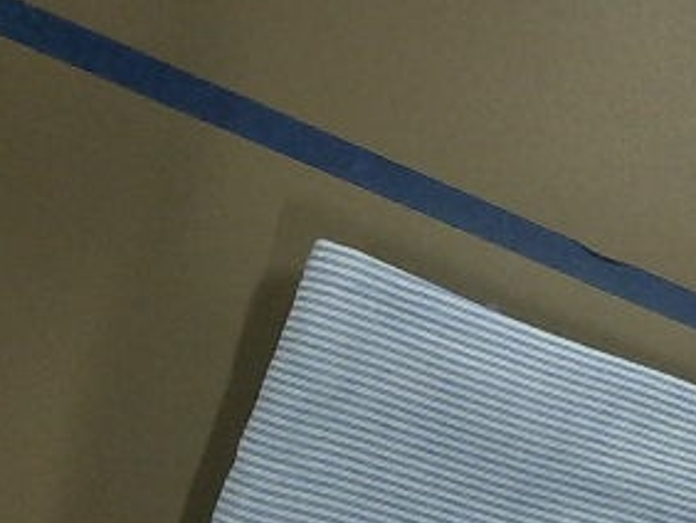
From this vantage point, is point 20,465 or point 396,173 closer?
point 20,465

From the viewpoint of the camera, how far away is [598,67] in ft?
1.04

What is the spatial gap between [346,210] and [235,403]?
5.6 centimetres

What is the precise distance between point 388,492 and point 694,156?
0.13 m

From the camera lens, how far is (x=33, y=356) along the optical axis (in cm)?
28.2

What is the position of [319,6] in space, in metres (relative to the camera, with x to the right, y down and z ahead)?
(-0.007, -0.066, 0.307)

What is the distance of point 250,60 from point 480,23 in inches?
2.47

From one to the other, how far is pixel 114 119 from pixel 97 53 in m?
0.02

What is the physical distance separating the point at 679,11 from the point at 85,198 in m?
0.17

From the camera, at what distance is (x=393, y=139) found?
12.00 inches

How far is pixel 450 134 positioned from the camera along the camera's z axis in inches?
12.12

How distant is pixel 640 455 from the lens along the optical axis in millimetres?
300

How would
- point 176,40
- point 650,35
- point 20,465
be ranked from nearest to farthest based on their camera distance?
point 20,465 → point 176,40 → point 650,35

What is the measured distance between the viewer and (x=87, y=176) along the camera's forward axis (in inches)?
11.41

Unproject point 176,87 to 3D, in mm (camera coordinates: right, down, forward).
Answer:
(-42, -43, 297)

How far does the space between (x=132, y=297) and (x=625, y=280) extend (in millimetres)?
130

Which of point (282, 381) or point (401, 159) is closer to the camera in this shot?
point (282, 381)

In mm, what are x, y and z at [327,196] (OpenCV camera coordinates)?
(-5, -17, 299)

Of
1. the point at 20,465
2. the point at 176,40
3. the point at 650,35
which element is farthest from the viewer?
the point at 650,35

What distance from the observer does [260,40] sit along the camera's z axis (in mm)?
303

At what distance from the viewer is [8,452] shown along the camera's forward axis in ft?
0.91

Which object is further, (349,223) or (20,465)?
(349,223)

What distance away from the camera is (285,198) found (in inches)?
11.70
